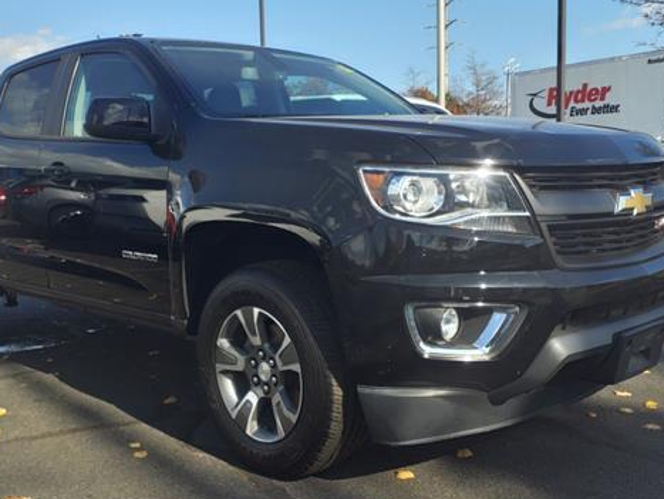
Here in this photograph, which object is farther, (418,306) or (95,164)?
(95,164)

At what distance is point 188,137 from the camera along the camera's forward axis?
11.3 ft

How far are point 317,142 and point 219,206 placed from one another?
21.4 inches

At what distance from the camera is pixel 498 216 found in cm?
272

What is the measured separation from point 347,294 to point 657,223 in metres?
1.49

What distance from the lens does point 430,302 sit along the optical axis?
2.65 meters

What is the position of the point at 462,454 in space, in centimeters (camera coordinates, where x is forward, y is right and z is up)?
(352, 58, -92)

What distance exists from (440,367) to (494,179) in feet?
2.23

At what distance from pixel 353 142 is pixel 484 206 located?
525mm

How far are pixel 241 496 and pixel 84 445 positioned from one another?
3.44ft

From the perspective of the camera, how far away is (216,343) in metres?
3.35

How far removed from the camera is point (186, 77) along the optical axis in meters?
3.74

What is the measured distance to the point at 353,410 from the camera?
2943 mm

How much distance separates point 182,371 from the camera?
4973 millimetres

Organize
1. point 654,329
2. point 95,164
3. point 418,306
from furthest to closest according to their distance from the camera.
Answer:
point 95,164 > point 654,329 > point 418,306

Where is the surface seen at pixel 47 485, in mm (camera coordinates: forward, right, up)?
(3283, -1231, -1022)

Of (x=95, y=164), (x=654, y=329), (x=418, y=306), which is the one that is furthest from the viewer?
(x=95, y=164)

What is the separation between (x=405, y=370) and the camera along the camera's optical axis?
272cm

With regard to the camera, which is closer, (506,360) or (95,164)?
(506,360)

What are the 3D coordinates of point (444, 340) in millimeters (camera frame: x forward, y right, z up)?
(2689, 385, -313)

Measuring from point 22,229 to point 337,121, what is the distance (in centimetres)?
229

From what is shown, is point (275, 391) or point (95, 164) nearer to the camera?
point (275, 391)

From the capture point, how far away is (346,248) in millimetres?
2770
